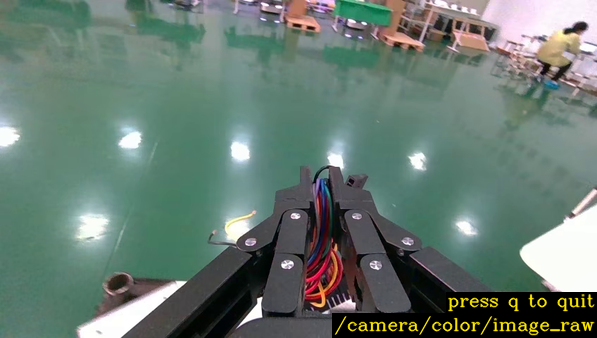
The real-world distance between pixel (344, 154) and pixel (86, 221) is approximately 1.68 metres.
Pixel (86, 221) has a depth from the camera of 1.41 metres.
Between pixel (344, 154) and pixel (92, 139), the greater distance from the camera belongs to pixel (344, 154).
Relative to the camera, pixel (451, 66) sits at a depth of 5.51 metres.
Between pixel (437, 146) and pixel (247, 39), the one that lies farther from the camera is pixel (247, 39).
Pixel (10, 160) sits 1.60 metres from the camera.
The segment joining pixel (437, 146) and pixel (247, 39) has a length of 2.98 metres.
